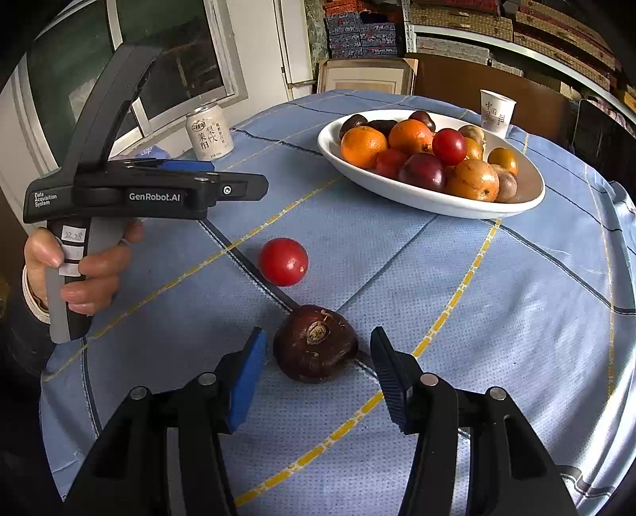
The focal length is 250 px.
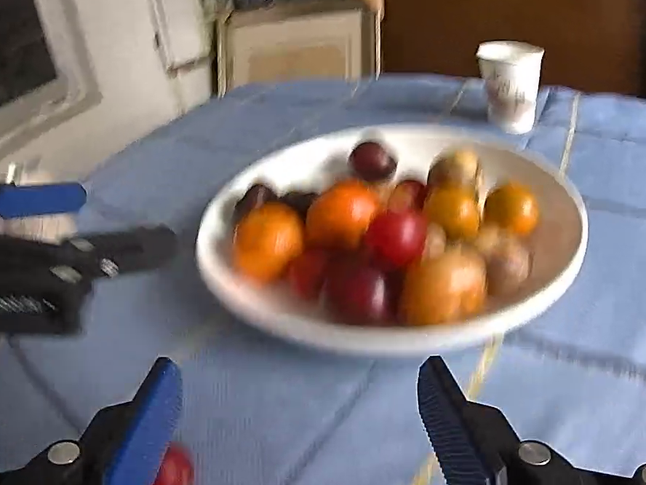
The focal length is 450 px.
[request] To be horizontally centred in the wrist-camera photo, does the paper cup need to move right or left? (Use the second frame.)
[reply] Left.
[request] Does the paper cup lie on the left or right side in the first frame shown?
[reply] Right.
